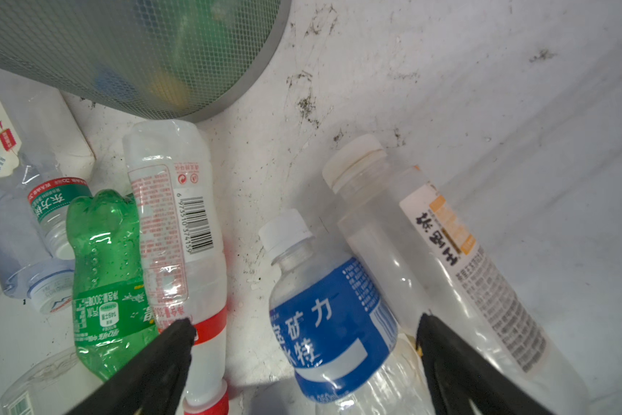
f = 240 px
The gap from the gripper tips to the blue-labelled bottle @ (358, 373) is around 4.1 cm.
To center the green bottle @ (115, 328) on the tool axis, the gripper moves 12.9 cm left and 6.3 cm down.
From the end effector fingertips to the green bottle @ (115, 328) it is 15.1 cm.
